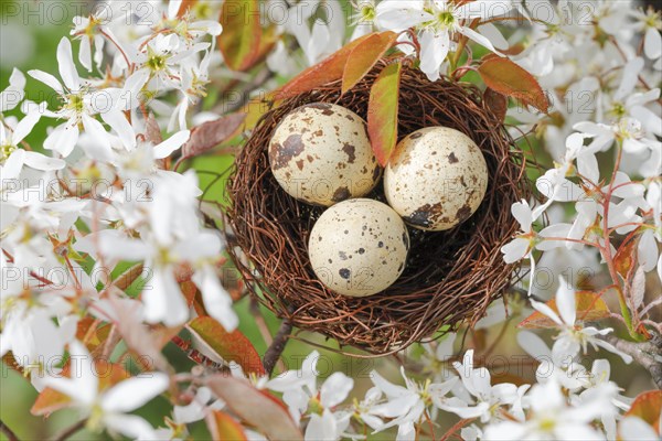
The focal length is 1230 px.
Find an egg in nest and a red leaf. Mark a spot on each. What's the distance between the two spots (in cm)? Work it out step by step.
Egg in nest: pixel (323, 154), depth: about 33.6 cm
Red leaf: pixel (321, 72), depth: about 32.6 cm
Offset across the image: about 2.1 cm
Depth offset = 33.6 - 32.6 = 1.0 cm
Distance = sqrt(offset across the image^2 + depth offset^2) = sqrt(2.1^2 + 1.0^2) = 2.3 cm
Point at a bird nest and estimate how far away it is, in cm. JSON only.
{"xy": [433, 256], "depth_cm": 35.6}
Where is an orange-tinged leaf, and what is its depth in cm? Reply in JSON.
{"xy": [384, 111], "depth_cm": 32.5}
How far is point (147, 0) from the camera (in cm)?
33.2
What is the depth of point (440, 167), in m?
0.332
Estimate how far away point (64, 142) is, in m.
0.318
